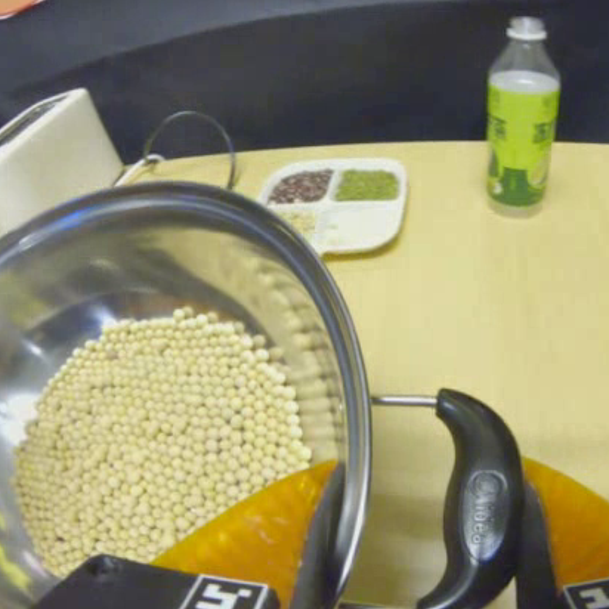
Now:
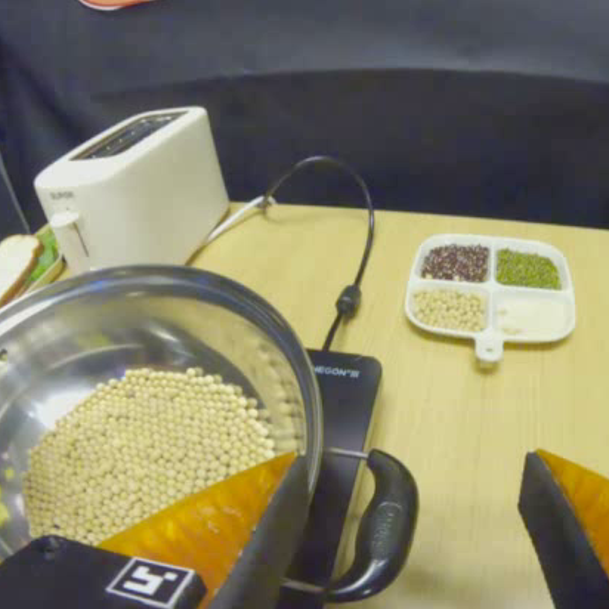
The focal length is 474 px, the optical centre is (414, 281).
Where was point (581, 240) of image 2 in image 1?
[431, 152]
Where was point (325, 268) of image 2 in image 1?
hidden
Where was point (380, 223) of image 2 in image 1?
[241, 163]
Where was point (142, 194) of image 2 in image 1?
[33, 172]
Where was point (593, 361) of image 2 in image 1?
[418, 265]
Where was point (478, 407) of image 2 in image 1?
hidden
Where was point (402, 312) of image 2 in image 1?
hidden
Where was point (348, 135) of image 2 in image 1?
[218, 89]
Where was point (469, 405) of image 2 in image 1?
hidden
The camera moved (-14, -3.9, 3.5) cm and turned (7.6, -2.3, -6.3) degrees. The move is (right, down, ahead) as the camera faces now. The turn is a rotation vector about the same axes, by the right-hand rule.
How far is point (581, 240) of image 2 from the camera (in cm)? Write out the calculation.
Same point in image 1: (431, 152)
Lens distortion: too large to triangulate
Depth ≈ 55.6 cm
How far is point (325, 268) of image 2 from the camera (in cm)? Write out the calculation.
Same point in image 1: hidden, so can't triangulate
Depth ≈ 49.7 cm
